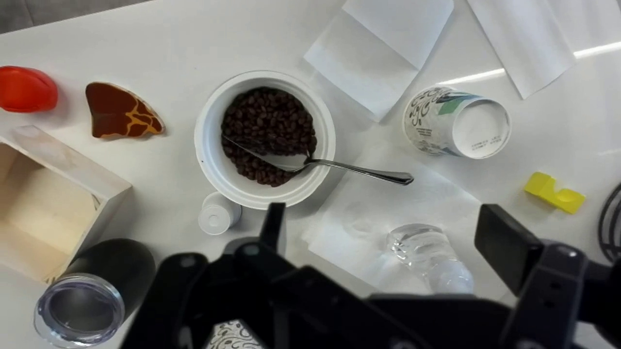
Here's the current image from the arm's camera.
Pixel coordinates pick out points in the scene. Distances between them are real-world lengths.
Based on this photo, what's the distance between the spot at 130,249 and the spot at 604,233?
Approx. 25.3 inches.
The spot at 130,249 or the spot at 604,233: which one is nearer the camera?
The spot at 130,249.
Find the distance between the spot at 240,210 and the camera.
Approx. 18.3 inches.
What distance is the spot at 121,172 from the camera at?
Approx. 17.6 inches.
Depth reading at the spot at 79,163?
Approx. 16.5 inches.
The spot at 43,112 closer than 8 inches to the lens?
No.
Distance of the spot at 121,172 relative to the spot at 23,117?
Approx. 4.9 inches.
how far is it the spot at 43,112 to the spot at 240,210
Approx. 10.2 inches.
